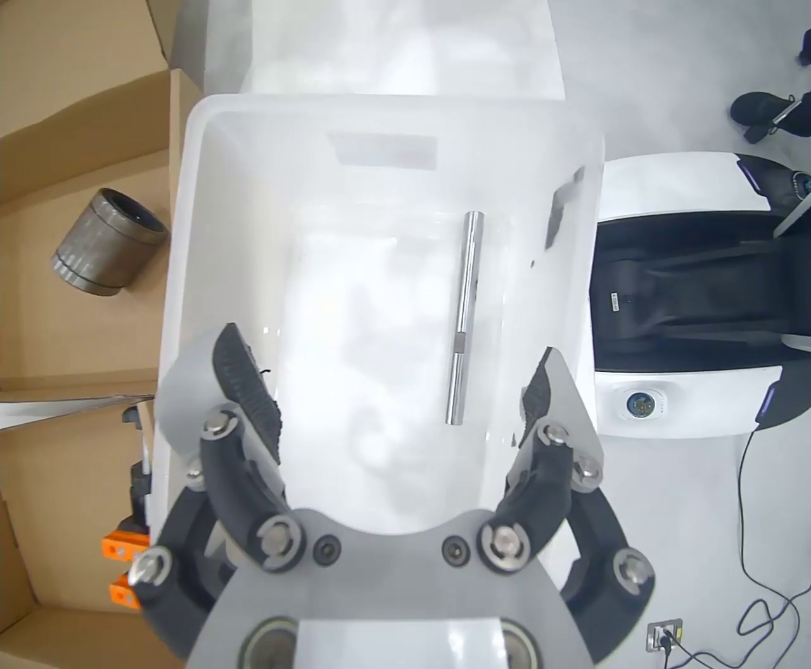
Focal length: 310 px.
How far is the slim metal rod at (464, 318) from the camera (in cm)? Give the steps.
Real span: about 15.8 cm
Edge pixels: (455, 424), (475, 211)
Span in pixels = sqrt((475 - 455)^2 + (424 - 211)^2) = 214 px
Depth = focal length * real span / span in pixels = 310 * 15.8 / 214 = 22.9 cm
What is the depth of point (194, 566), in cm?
6.8
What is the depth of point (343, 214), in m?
0.235
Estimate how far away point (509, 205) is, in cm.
21.2
